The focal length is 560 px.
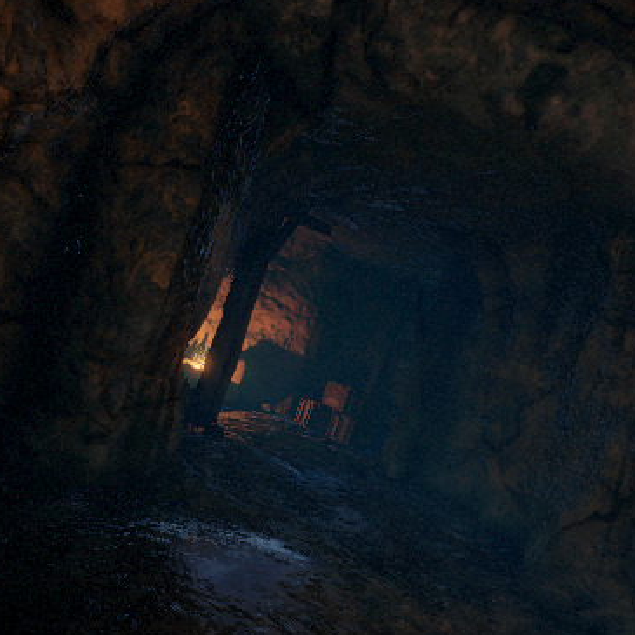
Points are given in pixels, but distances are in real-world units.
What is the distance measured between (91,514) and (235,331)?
18.3ft

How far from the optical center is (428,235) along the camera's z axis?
35.0ft

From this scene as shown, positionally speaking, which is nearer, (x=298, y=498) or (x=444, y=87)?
(x=444, y=87)

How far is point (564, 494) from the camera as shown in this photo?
7.47m

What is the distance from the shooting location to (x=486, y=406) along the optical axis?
32.4 ft

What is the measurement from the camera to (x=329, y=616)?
149 inches

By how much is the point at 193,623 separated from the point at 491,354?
26.0 feet

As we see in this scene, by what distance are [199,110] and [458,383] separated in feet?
27.0

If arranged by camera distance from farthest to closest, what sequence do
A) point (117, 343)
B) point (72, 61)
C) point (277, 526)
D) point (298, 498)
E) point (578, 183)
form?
point (298, 498) → point (578, 183) → point (277, 526) → point (117, 343) → point (72, 61)

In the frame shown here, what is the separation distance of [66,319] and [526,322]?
6.92m

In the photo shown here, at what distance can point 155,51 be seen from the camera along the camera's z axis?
4.90 meters

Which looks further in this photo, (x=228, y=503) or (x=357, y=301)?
(x=357, y=301)

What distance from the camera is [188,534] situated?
164 inches

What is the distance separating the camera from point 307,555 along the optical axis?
477 cm

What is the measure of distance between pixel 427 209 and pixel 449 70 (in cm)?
369

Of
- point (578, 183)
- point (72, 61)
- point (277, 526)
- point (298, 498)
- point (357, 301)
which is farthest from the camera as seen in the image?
point (357, 301)

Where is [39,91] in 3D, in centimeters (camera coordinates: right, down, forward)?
(-180, -146, 335)

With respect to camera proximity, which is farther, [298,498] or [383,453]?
[383,453]

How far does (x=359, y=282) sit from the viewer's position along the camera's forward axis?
15.2 m

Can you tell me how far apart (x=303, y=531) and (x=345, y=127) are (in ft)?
15.2

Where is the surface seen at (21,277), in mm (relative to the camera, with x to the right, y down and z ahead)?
(-2704, -366, 4788)

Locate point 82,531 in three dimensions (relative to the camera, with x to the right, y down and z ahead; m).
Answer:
(-1.64, 1.48, 3.75)

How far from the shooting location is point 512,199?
7656 mm
